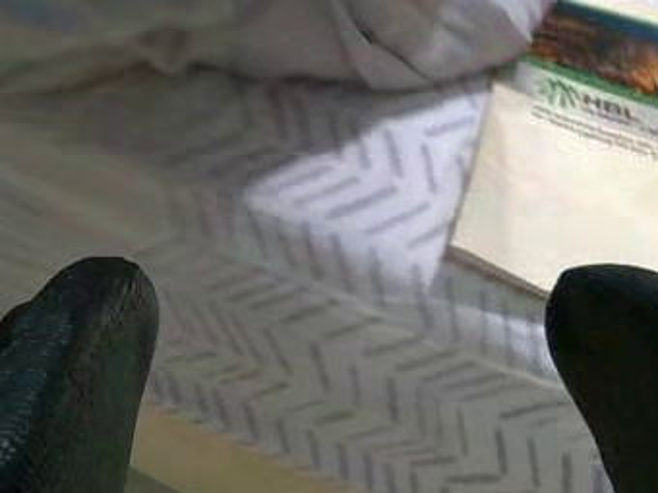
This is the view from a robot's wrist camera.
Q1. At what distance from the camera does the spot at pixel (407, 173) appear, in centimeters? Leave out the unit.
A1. 40.3

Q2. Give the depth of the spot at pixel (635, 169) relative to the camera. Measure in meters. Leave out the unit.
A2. 0.431

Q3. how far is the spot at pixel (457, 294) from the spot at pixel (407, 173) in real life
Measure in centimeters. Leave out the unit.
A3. 7.0

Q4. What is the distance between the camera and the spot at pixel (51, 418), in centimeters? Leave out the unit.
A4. 6.4

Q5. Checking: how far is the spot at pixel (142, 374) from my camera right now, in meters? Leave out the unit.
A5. 0.097

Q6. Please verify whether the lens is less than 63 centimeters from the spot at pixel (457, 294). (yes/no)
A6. yes

